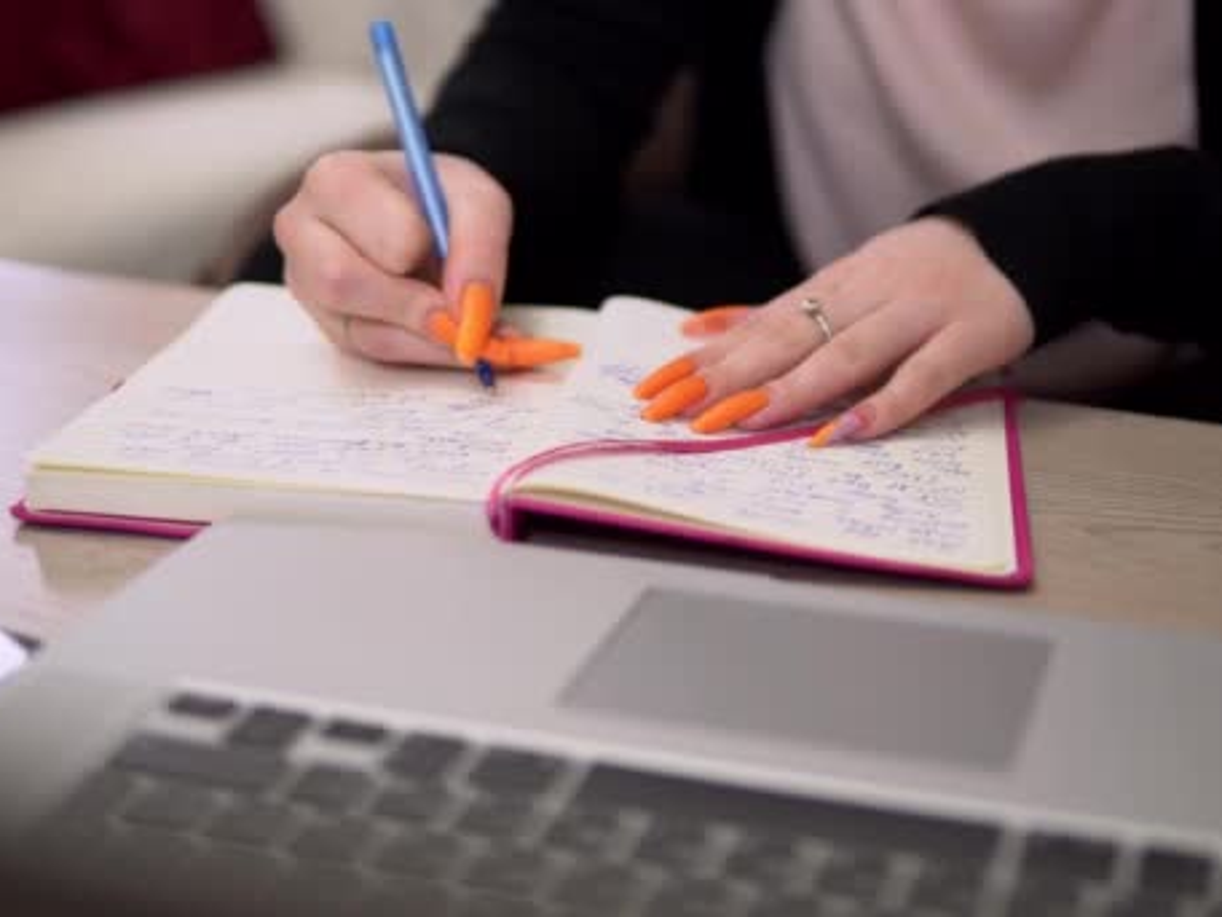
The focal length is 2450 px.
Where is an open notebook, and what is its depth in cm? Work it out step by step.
Location: (521, 446)
Opposite edges: (38, 446), (1019, 494)
Size in pixels = √((1019 - 38)² + (494 - 446)²) = 982 px
True size ≈ 28.0 cm
Depth = focal length · true size / size in pixels = 2450 · 28.0 / 982 = 69.9 cm
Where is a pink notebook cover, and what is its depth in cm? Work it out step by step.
Location: (534, 505)
Opposite edges: (12, 513), (1025, 505)
Size in pixels = √((1025 - 12)² + (513 - 505)²) = 1013 px
True size ≈ 27.2 cm
Depth = focal length · true size / size in pixels = 2450 · 27.2 / 1013 = 65.8 cm
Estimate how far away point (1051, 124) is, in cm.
104.4
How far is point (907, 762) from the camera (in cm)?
55.2
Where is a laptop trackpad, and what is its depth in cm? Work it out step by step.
Location: (816, 677)
Opposite edges: (596, 655), (1030, 698)
Size in pixels = √((1030 - 596)² + (698 - 655)²) = 436 px
True size ≈ 10.4 cm
Depth = focal length · true size / size in pixels = 2450 · 10.4 / 436 = 58.4 cm
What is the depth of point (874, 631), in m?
0.61
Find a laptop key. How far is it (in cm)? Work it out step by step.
Location: (791, 813)
Opposite edges: (582, 781), (995, 845)
Size in pixels = √((995 - 582)² + (845 - 781)²) = 418 px
True size ≈ 9.1 cm
Depth = focal length · true size / size in pixels = 2450 · 9.1 / 418 = 53.3 cm
